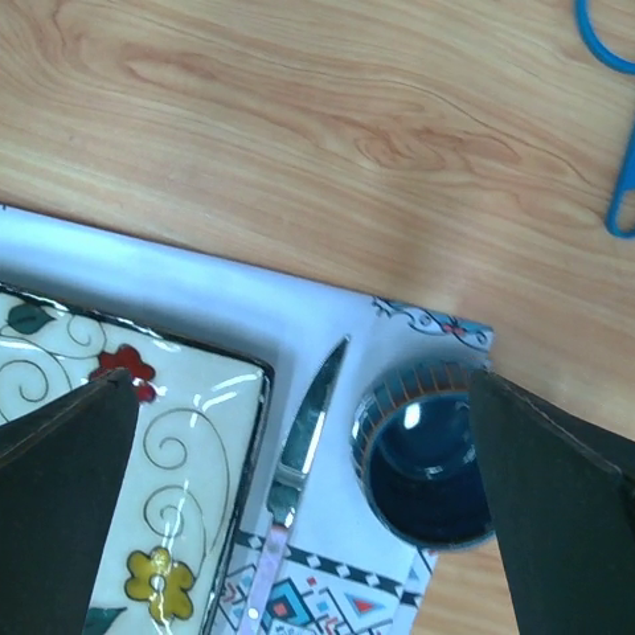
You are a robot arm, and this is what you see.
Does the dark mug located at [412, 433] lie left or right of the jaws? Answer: Right
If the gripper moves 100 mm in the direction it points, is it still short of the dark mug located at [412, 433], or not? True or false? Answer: False
